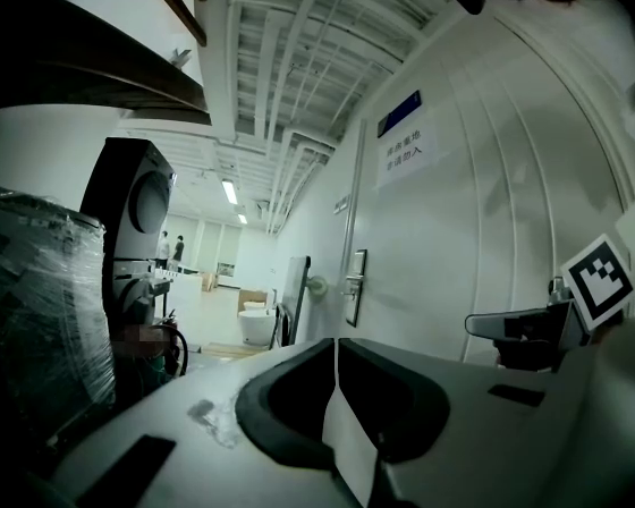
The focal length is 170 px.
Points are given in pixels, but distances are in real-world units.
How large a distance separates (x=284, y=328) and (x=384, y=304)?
723 millimetres

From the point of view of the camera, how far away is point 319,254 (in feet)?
4.495

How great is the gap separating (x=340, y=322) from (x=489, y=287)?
0.638m

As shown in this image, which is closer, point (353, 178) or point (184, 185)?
point (353, 178)

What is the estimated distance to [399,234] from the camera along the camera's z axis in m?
0.535

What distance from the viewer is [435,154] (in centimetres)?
42.2

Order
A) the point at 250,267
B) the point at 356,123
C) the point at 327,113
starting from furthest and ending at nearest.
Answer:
the point at 250,267
the point at 327,113
the point at 356,123

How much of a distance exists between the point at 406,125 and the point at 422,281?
636mm

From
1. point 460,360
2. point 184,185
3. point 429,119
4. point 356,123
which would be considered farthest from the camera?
point 184,185

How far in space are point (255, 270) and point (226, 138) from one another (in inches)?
148.43

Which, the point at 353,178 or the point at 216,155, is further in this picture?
the point at 216,155

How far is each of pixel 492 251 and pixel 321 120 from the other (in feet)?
6.221

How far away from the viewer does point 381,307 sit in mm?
549

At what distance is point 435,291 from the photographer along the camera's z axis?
373 millimetres

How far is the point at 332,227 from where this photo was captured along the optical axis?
46.96 inches

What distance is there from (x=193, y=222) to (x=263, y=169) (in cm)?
396.4

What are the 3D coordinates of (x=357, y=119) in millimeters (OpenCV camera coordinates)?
(300, -1071, 1135)

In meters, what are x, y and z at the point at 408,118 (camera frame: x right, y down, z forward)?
(0.368, -0.571, 0.547)

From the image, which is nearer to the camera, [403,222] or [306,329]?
[403,222]

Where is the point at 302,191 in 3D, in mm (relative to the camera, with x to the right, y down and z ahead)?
(-270, -1079, 2851)

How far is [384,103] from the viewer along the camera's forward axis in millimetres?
737

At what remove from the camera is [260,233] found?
4.992 m

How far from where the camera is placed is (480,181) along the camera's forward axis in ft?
0.954
